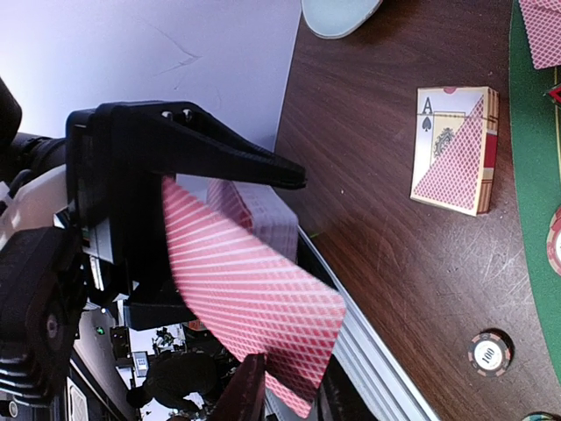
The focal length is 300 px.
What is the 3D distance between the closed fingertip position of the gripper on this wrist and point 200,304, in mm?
47

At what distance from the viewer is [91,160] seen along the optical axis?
0.341 ft

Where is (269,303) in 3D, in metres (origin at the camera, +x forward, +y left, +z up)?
(0.087, 0.005, -0.029)

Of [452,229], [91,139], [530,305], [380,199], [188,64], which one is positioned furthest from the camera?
[188,64]

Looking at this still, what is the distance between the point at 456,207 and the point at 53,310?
0.767 ft

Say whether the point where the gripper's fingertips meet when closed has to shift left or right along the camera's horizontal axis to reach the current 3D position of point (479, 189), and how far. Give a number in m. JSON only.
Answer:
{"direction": "right", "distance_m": 0.132}

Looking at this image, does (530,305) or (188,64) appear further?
(188,64)

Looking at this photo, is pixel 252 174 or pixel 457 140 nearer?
pixel 252 174

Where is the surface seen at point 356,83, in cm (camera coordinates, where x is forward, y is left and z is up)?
(30.7, -8.0, 13.9)

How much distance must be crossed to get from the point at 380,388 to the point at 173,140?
344 millimetres

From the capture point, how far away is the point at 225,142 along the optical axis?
0.14m

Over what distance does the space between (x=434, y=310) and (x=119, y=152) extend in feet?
0.87

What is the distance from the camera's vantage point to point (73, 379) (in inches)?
134.08

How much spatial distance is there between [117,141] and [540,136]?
0.777ft

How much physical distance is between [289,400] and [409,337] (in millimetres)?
221

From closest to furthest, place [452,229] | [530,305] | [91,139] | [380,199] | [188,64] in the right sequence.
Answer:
[91,139] → [530,305] → [452,229] → [380,199] → [188,64]

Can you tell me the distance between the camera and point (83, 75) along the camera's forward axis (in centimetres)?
37.1

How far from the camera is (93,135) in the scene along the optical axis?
101 mm

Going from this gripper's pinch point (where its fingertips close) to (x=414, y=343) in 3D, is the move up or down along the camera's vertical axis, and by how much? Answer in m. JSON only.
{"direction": "down", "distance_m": 0.079}

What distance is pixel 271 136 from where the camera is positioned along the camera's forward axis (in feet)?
1.86

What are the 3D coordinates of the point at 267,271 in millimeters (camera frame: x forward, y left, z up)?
(85, 5, -18)

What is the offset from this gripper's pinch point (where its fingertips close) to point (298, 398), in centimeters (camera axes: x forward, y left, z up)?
(-0.6, -0.3, -0.9)

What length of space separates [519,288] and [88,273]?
0.880 feet

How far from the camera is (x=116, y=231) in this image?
114 mm

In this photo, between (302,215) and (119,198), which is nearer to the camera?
(119,198)

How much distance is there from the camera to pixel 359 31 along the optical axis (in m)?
0.29

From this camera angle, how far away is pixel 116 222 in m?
0.11
